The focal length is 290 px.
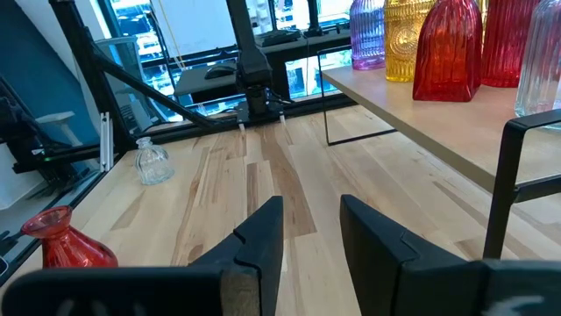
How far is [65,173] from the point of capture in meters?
0.742

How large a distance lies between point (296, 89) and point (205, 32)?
2.269 m

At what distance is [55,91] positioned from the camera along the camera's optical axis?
7.787ft

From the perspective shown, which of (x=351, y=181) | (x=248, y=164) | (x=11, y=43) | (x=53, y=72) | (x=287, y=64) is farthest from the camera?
(x=53, y=72)

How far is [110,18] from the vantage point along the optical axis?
9.666ft

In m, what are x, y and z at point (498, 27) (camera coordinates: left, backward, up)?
(-0.198, -0.264, 0.123)

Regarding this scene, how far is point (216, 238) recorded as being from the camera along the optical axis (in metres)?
0.374

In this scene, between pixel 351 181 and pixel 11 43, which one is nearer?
pixel 351 181

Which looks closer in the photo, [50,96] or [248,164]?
[248,164]

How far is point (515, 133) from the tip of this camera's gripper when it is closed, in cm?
10.6

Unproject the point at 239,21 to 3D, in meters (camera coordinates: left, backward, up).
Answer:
(0.107, -0.650, 0.315)

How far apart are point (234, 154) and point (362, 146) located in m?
0.264

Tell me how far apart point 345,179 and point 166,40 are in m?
3.192

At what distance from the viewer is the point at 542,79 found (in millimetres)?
186

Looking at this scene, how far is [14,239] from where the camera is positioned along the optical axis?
15.73 inches

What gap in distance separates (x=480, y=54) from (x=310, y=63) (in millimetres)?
933

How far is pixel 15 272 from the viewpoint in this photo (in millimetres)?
375

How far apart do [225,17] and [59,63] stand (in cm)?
158.5

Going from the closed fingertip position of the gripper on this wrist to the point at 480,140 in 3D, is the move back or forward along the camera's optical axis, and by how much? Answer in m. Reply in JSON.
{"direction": "forward", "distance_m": 0.083}

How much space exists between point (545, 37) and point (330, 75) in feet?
0.988

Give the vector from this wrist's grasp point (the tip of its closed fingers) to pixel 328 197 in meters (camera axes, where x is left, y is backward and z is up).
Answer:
(-0.051, -0.306, -0.037)

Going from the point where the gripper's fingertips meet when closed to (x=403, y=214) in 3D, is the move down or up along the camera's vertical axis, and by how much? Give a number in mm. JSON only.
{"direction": "down", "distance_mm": 51}

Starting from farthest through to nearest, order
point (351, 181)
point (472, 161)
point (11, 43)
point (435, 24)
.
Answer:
point (11, 43)
point (351, 181)
point (435, 24)
point (472, 161)

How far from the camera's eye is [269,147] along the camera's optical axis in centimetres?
61.1

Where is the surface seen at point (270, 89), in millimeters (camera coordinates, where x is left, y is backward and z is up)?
(44, -777, 188)

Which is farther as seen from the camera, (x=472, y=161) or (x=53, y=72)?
(x=53, y=72)

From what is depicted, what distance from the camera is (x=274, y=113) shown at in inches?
29.25
